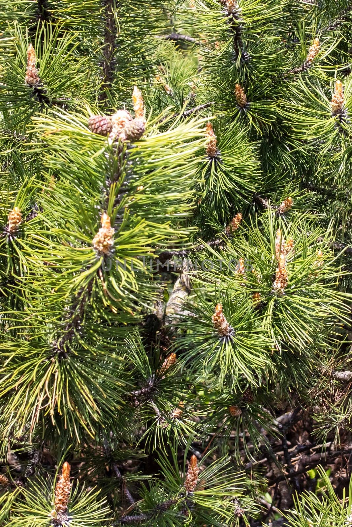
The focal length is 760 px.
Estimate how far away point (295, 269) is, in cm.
66.4
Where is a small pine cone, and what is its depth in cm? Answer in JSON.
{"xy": [63, 490], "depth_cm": 61.3}
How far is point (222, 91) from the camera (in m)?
0.79
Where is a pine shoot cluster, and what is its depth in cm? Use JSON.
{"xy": [31, 68], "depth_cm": 65.8}
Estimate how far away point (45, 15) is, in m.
0.73
